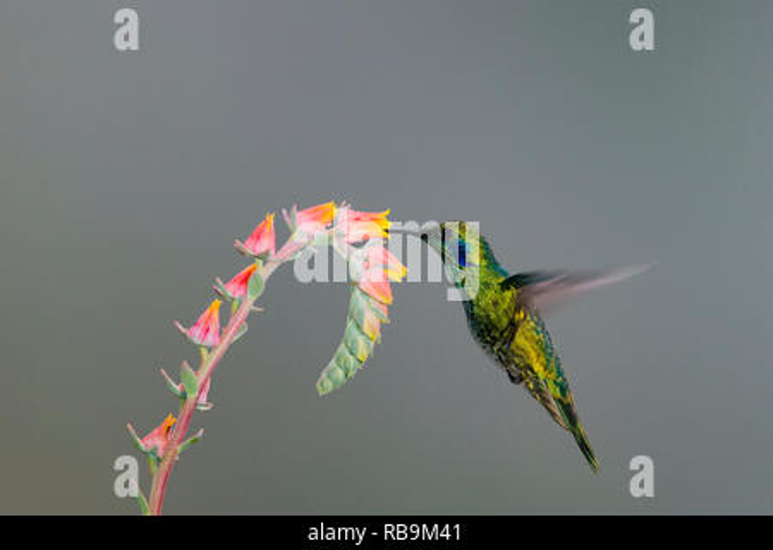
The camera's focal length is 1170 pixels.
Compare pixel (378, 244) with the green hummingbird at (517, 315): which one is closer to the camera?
pixel (378, 244)

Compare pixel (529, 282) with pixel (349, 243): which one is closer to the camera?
pixel (349, 243)

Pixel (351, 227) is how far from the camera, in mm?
~315 millimeters

